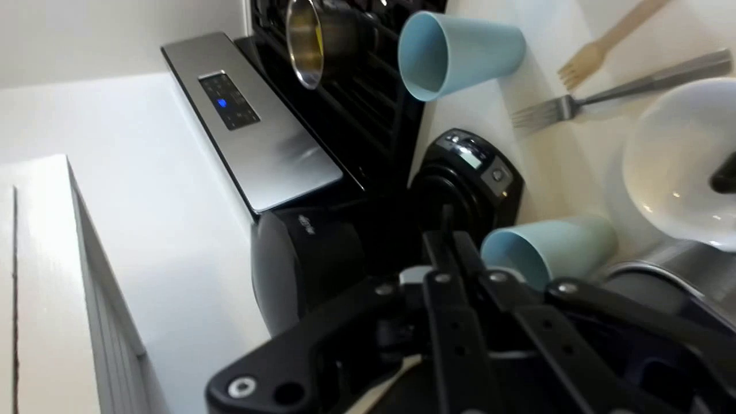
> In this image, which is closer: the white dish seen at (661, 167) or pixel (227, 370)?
Pixel (227, 370) is nearer.
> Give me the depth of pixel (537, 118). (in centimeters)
I'd estimate 49.6cm.
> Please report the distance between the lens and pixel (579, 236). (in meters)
Depth: 0.405m.
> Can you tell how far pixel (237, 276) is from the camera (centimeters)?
Close to 87.1cm.
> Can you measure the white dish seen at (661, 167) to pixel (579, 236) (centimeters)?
Looks like 9.1cm.
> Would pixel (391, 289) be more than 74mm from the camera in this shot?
Yes.
